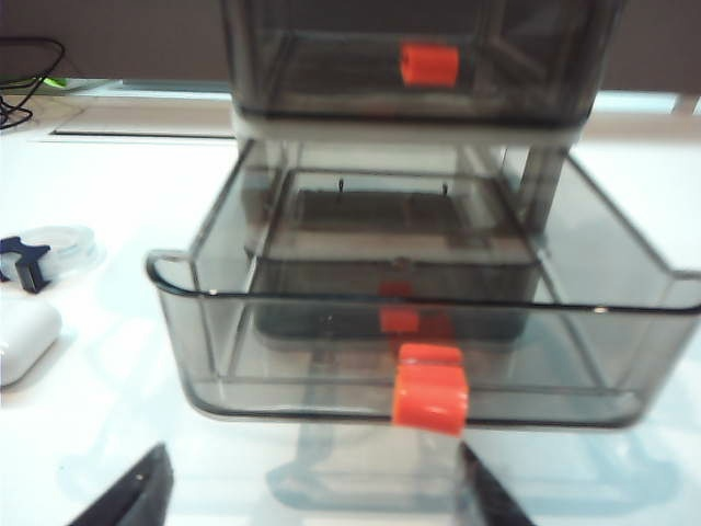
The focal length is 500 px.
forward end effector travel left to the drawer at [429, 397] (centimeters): 1.6
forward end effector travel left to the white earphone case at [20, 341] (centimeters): 10.3
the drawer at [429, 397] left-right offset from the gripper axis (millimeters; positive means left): -24
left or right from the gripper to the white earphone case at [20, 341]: left
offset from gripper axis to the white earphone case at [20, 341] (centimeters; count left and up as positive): (13.5, -5.1)
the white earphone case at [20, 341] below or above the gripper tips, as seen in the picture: above
